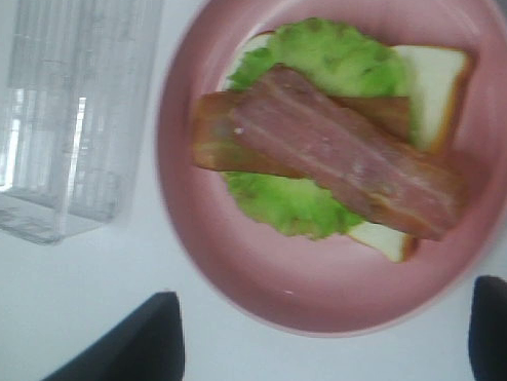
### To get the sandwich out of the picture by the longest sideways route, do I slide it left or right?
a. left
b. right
a.

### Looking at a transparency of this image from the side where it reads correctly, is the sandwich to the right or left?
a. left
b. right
b.

